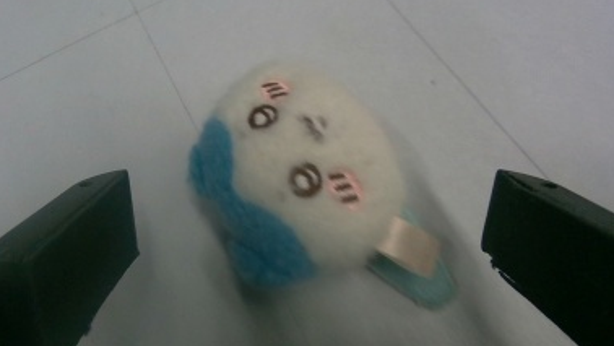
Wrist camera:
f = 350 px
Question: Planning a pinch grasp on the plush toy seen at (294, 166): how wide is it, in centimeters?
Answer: 5

